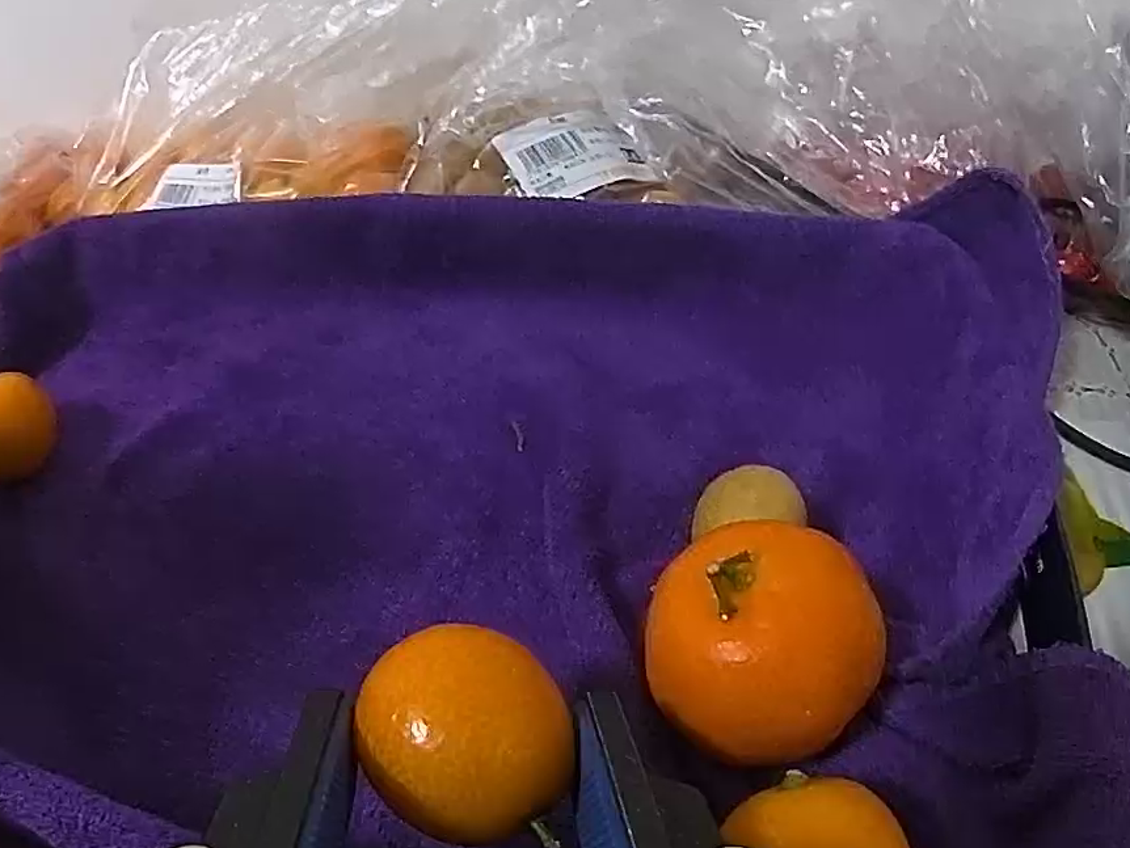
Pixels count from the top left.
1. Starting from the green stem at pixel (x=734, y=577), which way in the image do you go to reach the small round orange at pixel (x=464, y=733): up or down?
Down
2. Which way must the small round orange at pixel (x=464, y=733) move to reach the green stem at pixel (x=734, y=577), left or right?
Right
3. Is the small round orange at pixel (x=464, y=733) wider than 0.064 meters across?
No
